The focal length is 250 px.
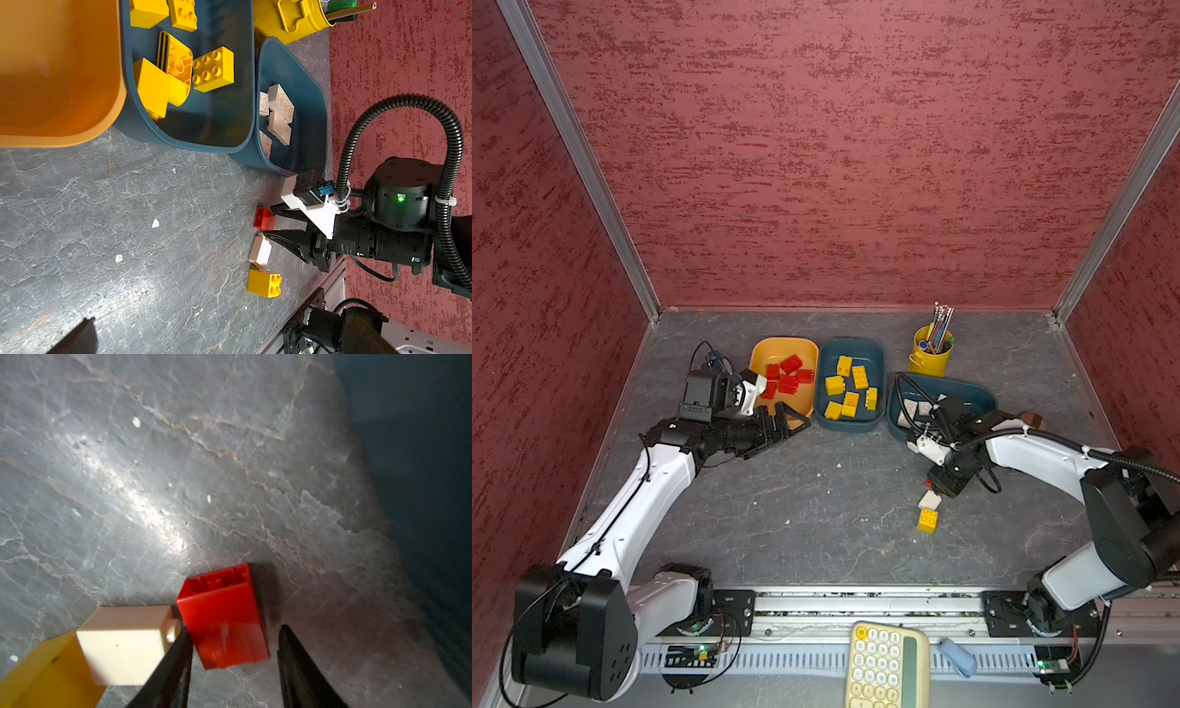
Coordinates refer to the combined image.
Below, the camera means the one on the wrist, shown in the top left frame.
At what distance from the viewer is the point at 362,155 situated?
761 millimetres

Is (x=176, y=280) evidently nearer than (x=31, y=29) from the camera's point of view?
No

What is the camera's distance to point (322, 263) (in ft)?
1.170

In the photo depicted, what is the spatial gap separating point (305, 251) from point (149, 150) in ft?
0.807

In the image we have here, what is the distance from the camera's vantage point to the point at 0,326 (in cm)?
15.9

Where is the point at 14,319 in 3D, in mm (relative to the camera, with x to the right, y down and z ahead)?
(-158, 95, 165)

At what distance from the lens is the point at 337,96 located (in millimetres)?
787

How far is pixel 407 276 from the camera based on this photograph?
714mm

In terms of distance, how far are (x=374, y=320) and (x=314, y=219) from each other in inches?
10.92

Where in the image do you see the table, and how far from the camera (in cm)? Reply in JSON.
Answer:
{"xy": [20, 218], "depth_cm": 17.1}

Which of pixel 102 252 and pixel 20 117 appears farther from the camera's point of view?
pixel 102 252

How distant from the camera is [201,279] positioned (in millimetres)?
311

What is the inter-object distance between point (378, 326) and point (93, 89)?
540mm

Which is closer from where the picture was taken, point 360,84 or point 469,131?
point 469,131

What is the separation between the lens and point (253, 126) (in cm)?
29.5

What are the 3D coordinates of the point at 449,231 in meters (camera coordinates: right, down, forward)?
(0.222, 0.054, 0.276)

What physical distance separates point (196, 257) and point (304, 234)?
158 millimetres

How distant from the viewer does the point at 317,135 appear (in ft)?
1.661
